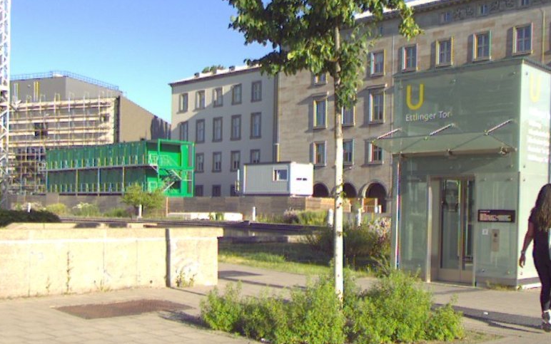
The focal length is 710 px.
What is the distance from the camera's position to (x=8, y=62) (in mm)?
16325

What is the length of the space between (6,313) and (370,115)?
212 feet

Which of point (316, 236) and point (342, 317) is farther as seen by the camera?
point (316, 236)

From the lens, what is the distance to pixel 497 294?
40.1 feet

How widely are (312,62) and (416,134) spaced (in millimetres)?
6620

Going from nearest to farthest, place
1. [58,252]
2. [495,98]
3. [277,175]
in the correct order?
[58,252] < [495,98] < [277,175]

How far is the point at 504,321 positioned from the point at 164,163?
219 feet

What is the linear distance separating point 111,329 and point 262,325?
62.9 inches

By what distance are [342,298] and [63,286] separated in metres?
4.11

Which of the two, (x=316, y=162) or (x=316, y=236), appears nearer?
(x=316, y=236)

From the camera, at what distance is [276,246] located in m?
20.9

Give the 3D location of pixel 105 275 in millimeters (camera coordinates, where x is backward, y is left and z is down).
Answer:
(-10413, 2567, 1498)

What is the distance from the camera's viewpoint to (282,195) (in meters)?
61.6

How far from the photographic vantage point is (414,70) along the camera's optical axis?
50.6 ft

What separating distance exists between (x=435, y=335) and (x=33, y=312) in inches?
184

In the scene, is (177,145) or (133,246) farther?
(177,145)

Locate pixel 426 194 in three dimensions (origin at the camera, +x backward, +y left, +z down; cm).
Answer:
(-1509, -311, 46)

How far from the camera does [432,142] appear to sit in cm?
1480

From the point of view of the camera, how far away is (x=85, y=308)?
8.58 metres

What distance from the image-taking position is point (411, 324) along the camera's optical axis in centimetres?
768

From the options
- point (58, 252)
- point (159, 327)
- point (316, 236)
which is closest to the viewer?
point (159, 327)

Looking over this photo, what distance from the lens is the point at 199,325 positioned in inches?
311

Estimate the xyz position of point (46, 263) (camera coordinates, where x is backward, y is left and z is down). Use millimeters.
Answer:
(-9711, 3249, 1247)
